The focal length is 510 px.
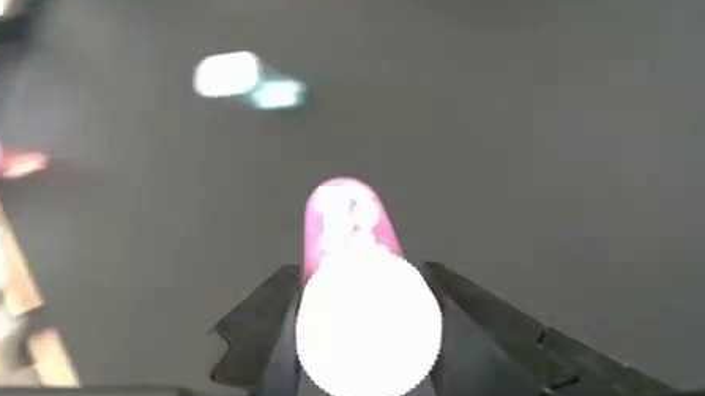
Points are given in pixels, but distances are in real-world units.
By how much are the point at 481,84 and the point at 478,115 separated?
0.060ft

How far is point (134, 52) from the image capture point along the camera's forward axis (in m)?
0.465

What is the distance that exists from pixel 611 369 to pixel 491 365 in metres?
0.015

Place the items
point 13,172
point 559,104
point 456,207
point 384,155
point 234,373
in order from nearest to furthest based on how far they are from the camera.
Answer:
point 234,373, point 559,104, point 456,207, point 384,155, point 13,172

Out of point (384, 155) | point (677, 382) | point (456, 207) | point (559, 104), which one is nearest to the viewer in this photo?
point (677, 382)

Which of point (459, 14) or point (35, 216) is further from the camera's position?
point (35, 216)

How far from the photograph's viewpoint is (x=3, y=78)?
593mm

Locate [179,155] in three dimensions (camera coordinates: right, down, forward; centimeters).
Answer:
(-14.8, -3.6, 42.1)

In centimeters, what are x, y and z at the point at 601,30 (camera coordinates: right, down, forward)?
(12.6, -8.5, 26.9)

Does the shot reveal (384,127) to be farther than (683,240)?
Yes

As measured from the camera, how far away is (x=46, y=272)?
1.666 ft

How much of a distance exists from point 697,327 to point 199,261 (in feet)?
1.040

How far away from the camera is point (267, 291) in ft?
0.289

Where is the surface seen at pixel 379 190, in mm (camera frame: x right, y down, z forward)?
(16, -5, 323)

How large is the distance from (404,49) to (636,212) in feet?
0.523

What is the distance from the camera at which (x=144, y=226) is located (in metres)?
0.435

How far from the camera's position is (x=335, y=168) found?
0.342m

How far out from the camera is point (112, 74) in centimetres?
47.9

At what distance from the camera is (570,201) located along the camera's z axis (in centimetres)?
26.9

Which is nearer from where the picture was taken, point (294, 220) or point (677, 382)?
point (677, 382)

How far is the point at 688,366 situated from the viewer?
0.238 m

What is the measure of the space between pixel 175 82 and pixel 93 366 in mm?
273
